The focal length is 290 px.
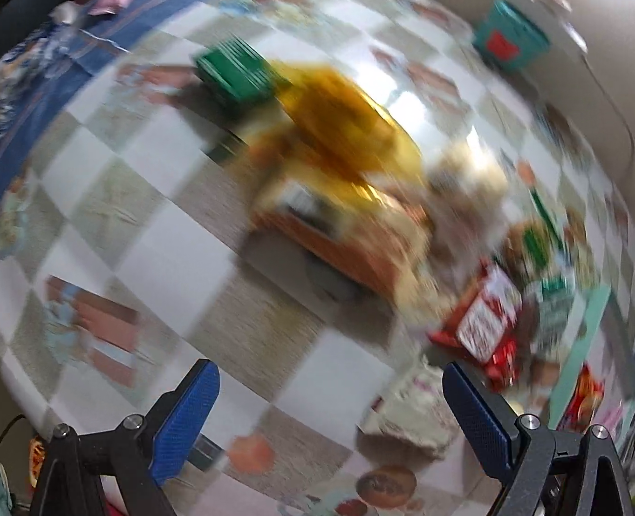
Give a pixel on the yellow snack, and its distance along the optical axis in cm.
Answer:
(349, 121), 15.3 cm

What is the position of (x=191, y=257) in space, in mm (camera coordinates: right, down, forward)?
(-80, -2, 170)

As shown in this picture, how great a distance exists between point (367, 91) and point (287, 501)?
323 millimetres

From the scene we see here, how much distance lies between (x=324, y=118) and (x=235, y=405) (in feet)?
0.599

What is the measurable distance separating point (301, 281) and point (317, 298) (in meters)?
0.014

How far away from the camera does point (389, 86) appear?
21.8 centimetres

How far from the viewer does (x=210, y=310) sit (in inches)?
6.50

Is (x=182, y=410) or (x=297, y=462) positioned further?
(x=297, y=462)

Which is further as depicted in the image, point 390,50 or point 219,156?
point 390,50

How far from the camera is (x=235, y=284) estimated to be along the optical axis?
0.560ft

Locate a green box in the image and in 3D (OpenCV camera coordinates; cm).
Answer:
(237, 75), at (-5.8, -13.4, 17.1)

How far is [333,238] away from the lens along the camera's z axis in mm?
157

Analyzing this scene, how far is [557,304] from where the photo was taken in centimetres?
17.4

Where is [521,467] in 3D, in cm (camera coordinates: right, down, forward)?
(4.8, 4.8, 4.0)

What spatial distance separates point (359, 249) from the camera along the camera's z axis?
153mm

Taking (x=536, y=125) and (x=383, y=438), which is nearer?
(x=383, y=438)

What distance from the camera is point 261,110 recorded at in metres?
0.196

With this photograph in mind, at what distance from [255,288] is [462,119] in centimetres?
23.7

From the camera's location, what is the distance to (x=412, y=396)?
0.171 metres
